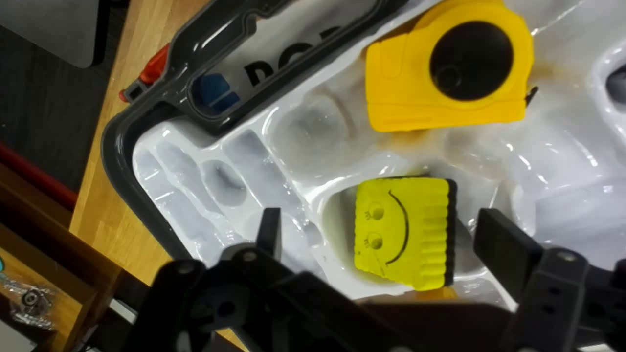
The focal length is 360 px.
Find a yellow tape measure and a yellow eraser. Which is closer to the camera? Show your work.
Yellow tape measure: at (450, 68), depth ≈ 13.5 cm
Yellow eraser: at (404, 231), depth ≈ 16.0 cm
Depths: 13.5 < 16.0
Closer: yellow tape measure
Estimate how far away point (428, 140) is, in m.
0.160
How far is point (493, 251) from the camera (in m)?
0.145
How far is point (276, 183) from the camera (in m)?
0.189
